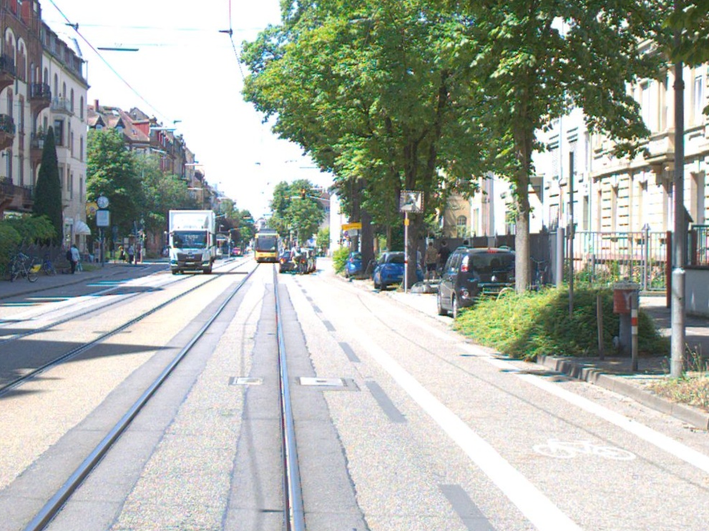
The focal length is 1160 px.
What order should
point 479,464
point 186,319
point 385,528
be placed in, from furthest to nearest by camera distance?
point 186,319 > point 479,464 > point 385,528

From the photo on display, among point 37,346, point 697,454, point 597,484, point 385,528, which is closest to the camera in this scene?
point 385,528

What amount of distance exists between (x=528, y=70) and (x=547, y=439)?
15.7 metres

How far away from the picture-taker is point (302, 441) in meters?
9.47

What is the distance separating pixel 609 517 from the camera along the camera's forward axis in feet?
22.9

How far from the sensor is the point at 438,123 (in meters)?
39.8

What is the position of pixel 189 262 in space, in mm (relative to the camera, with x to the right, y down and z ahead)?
(-9519, -156, 66065)

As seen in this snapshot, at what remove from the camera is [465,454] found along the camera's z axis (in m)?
8.98

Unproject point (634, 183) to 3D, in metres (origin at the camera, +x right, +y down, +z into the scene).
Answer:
(11.58, -3.24, 48.32)

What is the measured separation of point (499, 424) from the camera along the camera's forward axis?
35.2 ft

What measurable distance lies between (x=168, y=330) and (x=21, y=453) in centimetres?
1269

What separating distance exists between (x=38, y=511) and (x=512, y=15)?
53.5 ft

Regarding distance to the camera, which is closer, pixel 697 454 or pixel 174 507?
pixel 174 507

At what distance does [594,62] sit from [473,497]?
1739cm

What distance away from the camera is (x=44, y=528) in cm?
645

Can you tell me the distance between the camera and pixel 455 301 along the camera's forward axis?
89.3 feet

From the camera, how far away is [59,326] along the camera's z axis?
22.2 meters

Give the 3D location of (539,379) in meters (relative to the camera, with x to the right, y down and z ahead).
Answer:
(2.37, 1.40, 15.00)

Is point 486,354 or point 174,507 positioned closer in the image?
point 174,507

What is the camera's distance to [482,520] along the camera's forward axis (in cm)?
673

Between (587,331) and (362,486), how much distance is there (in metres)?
10.7

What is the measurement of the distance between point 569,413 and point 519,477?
369 cm
